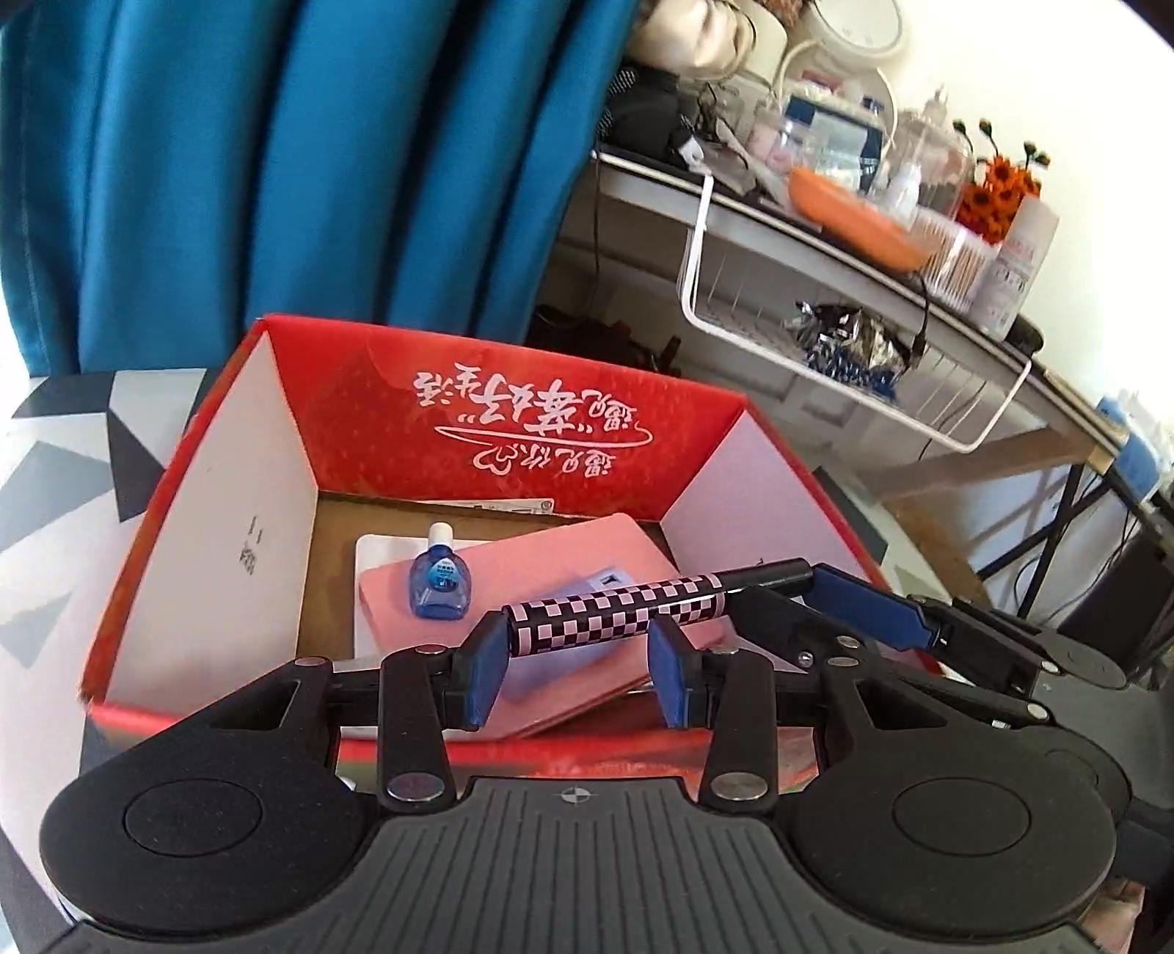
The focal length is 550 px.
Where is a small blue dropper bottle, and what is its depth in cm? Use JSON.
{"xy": [439, 579], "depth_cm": 25.0}
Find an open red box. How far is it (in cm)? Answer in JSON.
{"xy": [220, 514], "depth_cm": 18.1}
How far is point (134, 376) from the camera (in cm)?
35.2
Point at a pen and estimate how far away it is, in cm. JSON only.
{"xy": [616, 609], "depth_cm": 16.0}
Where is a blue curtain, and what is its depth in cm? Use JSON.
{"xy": [293, 183], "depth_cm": 28.6}
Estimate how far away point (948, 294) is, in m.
0.420
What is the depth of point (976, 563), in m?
1.207
